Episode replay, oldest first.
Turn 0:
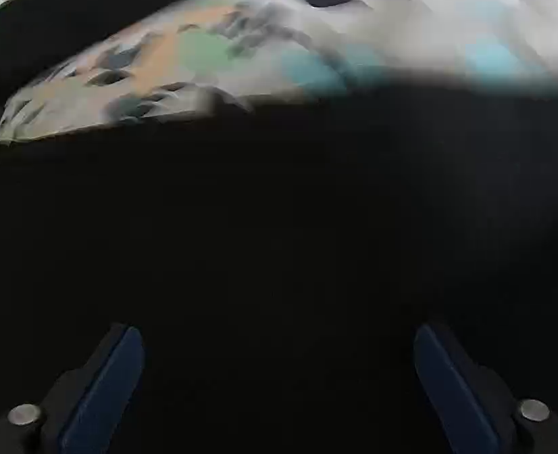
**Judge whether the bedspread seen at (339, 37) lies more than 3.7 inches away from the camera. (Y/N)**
Y

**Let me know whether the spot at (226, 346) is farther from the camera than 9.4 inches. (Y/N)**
N

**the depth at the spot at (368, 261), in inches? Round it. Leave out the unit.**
5

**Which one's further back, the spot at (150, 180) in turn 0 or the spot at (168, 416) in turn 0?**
spot at (150, 180) in turn 0

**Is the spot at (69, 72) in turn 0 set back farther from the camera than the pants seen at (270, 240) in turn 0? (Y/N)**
Y

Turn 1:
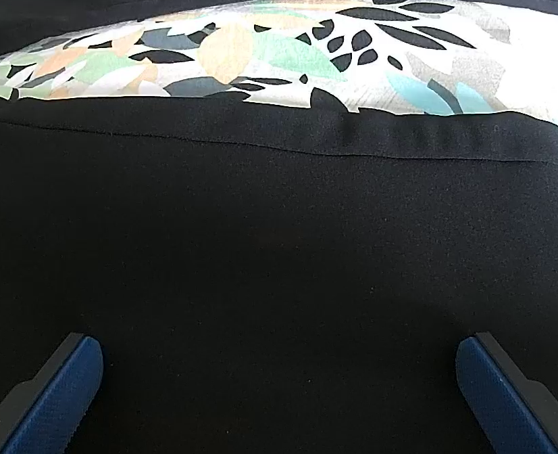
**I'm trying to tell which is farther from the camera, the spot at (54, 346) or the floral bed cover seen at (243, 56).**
floral bed cover seen at (243, 56)

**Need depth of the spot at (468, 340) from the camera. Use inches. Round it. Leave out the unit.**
4

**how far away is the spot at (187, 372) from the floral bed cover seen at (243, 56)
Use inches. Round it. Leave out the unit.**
5

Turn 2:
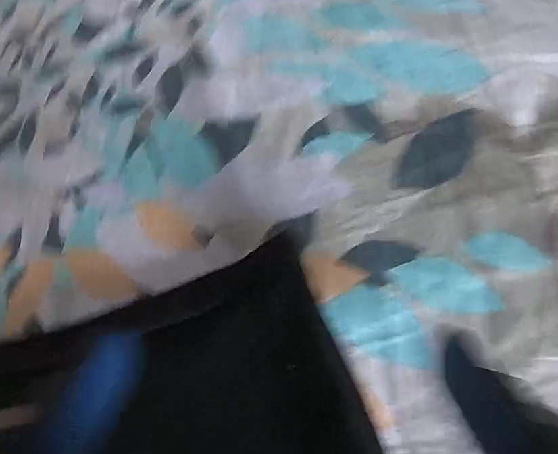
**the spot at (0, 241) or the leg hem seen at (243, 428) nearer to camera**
leg hem seen at (243, 428)

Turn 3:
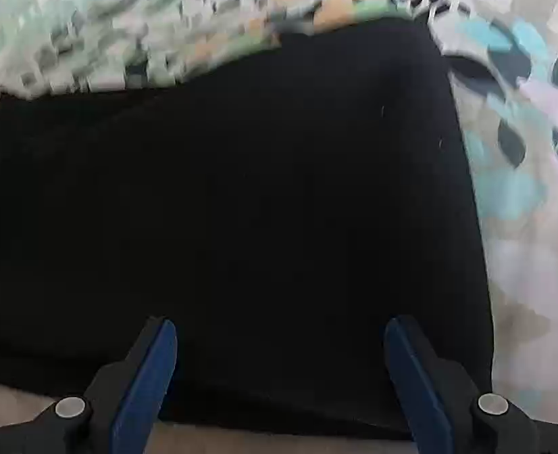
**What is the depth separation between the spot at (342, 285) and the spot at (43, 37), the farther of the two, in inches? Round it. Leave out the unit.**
11

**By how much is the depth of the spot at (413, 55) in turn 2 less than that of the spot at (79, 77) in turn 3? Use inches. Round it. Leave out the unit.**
6

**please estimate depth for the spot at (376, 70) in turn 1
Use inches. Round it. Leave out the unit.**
7

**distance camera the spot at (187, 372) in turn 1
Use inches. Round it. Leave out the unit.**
4

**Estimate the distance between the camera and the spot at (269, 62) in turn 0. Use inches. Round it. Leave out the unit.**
7

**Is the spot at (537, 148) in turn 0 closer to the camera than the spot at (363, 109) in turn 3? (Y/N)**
Y

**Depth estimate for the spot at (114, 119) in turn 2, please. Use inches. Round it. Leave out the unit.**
7

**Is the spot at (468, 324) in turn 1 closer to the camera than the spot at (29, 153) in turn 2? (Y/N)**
Y

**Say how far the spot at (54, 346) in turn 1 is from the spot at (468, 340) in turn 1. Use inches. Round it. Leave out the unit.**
5

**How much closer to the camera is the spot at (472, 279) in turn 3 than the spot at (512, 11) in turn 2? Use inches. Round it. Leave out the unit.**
2

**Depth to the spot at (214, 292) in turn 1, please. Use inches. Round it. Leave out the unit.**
5

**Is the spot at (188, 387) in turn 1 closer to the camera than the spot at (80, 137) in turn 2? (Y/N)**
Y

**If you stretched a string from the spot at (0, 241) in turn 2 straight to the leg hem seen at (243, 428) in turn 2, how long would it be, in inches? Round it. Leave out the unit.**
5

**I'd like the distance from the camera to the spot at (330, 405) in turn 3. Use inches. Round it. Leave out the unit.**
5

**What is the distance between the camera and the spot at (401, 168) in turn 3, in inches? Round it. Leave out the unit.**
6

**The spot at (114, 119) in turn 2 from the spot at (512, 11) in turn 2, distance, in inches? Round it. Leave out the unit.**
9

